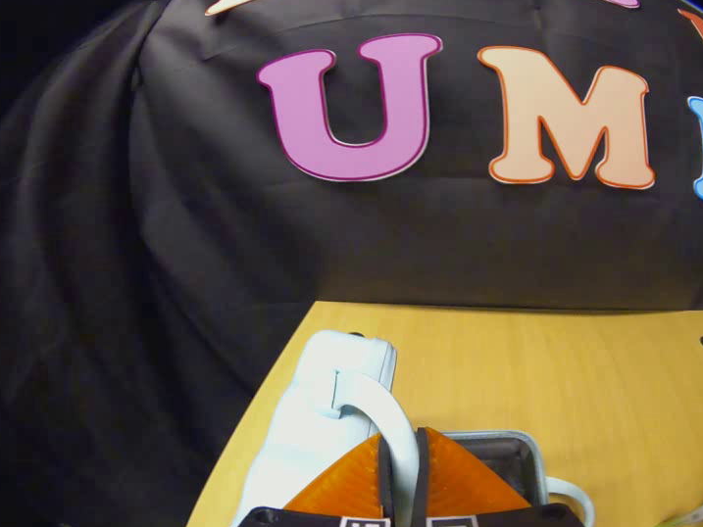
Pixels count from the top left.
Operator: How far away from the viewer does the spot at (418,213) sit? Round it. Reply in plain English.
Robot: Approximately 53 cm.
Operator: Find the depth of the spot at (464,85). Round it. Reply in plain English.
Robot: It's about 38 cm away.
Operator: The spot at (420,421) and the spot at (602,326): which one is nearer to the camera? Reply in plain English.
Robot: The spot at (420,421) is the nearer one.
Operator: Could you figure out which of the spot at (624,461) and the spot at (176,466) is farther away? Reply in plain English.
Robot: The spot at (176,466) is farther.
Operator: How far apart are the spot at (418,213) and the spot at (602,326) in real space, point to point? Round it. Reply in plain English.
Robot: Roughly 41 cm.
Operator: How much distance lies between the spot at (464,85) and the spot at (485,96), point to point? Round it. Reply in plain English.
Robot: The distance is about 4 cm.
